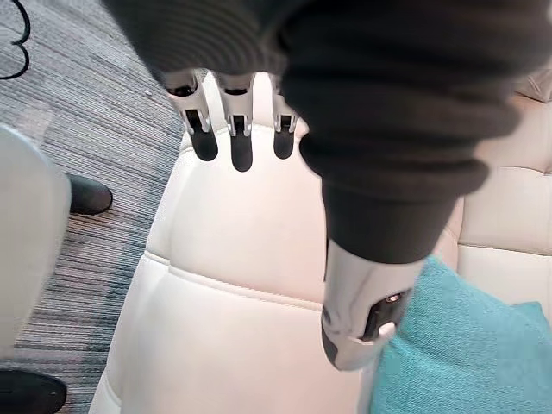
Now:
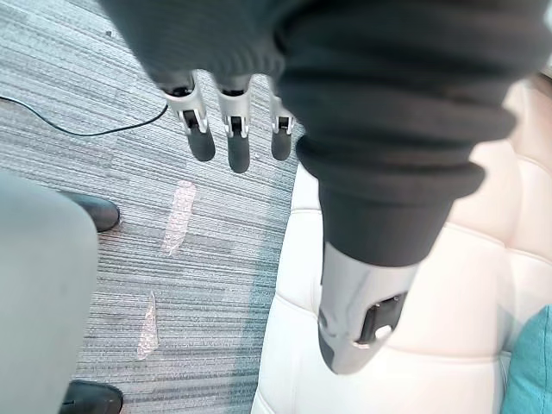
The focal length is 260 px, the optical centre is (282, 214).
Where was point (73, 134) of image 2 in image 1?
out of view
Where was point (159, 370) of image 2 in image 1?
out of view
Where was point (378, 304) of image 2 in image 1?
on the gripper
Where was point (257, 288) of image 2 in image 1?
[132, 247]
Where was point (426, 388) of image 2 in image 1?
[257, 332]
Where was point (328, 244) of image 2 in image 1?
on the gripper
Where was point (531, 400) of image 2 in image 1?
[401, 363]
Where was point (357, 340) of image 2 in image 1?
on the gripper
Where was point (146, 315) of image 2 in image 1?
out of view
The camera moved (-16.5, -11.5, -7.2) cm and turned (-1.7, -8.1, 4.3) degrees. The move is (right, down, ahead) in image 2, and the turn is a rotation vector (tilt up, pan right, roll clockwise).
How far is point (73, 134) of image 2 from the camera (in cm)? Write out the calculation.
Match in image 1: out of view, so can't triangulate
Depth by eye ≈ 51.7 cm
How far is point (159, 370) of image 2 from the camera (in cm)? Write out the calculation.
Match in image 1: out of view, so can't triangulate
Depth by eye ≈ 55.3 cm
